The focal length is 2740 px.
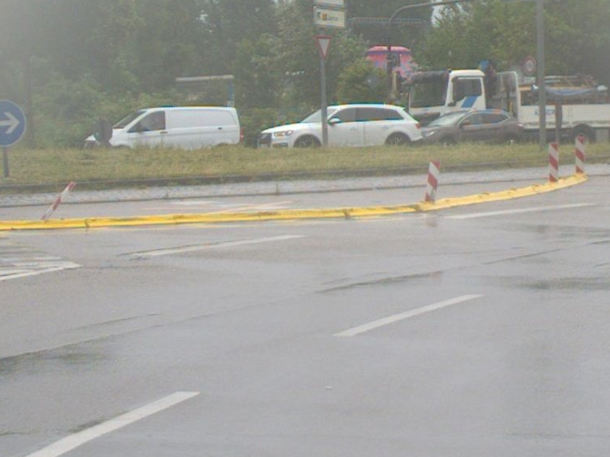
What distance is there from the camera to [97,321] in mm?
17176

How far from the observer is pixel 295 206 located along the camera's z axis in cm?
3116

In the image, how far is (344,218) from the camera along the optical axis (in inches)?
1142

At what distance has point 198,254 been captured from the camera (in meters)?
23.3

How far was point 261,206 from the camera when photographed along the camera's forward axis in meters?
31.2

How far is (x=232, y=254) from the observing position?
2358 centimetres

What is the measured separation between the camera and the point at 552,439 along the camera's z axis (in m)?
45.8
